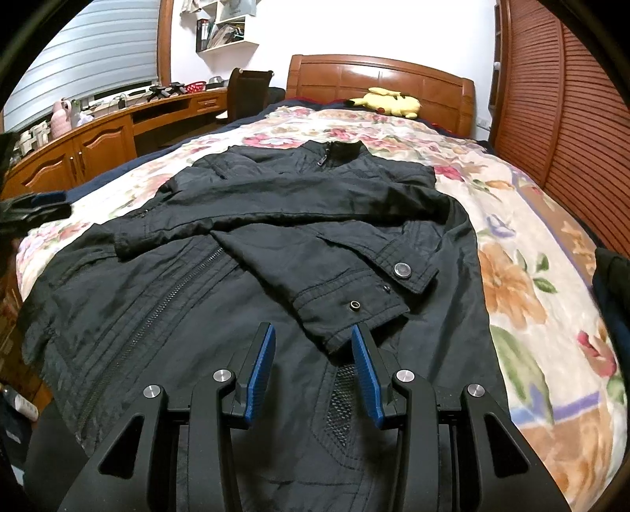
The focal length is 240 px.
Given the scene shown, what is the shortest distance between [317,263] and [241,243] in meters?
0.071

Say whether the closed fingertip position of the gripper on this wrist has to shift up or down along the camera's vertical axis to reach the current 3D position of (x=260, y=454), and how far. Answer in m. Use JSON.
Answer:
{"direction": "down", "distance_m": 0.051}

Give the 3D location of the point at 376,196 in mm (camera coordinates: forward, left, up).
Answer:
(284, -76, 84)

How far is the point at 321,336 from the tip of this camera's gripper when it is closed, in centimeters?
1.7

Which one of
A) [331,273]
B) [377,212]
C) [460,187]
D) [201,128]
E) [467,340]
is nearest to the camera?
[467,340]

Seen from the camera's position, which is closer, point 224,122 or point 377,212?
point 377,212

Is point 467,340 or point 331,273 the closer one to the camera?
point 467,340

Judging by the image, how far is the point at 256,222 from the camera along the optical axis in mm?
247

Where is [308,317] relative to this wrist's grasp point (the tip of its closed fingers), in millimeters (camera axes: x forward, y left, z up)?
(25, 4, 5)

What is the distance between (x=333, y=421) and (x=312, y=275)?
10.1 cm

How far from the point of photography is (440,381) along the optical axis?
123mm

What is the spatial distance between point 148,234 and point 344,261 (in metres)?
0.200

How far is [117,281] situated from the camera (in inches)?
6.26

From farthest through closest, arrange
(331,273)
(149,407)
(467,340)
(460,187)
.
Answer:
(460,187) → (331,273) → (467,340) → (149,407)

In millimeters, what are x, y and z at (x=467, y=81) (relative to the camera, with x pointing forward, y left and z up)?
(1134, -1106, 1329)

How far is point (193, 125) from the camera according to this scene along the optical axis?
4.486 ft

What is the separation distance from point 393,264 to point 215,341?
0.145 m

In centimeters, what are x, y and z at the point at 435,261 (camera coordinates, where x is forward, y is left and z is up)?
(21.7, -11.6, 0.5)

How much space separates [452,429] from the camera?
0.198ft

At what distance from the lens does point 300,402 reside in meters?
0.115

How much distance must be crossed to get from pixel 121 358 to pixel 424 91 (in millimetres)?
1949

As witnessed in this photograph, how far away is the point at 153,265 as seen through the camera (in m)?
0.186

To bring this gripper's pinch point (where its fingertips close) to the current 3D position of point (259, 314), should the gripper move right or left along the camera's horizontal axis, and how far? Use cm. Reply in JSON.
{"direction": "left", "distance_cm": 3.7}

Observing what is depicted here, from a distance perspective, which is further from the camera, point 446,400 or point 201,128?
point 201,128

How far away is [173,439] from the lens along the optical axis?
2.24 inches

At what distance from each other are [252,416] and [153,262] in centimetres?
17.9

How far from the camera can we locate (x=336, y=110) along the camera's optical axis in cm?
131.7
